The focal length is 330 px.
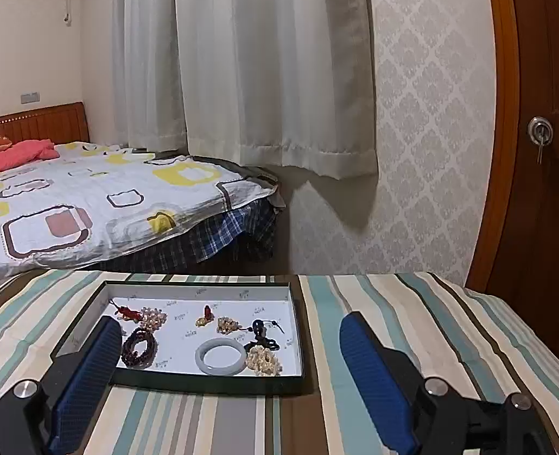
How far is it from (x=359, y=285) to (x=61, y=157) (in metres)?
2.09

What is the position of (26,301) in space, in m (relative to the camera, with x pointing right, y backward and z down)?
(-0.481, -0.490, 0.143)

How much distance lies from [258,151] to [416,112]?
0.54 metres

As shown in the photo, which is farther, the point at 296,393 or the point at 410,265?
the point at 410,265

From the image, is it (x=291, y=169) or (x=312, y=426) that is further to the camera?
(x=291, y=169)

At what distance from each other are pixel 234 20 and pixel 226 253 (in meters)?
0.81

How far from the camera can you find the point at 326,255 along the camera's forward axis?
118.0 cm

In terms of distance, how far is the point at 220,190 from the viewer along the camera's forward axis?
1085 millimetres

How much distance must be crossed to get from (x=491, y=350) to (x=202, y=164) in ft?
3.96

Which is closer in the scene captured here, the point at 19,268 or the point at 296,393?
the point at 296,393

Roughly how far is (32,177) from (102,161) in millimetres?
399

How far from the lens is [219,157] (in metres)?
1.26

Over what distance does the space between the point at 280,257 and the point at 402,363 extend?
1249 millimetres

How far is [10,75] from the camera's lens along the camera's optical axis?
5.965ft

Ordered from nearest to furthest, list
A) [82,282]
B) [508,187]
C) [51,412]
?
[51,412] → [82,282] → [508,187]

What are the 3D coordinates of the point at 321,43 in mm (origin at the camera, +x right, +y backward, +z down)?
(131, -816, -504)

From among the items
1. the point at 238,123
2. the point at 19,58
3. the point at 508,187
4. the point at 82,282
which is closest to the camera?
the point at 82,282

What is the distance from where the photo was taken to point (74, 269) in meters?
0.72

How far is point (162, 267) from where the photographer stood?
3.214 feet

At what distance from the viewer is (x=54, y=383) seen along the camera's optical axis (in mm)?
66

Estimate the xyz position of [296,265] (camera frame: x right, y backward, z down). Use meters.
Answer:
(0.068, -1.288, 0.147)

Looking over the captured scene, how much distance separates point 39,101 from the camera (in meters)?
2.10

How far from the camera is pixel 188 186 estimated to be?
3.554 ft
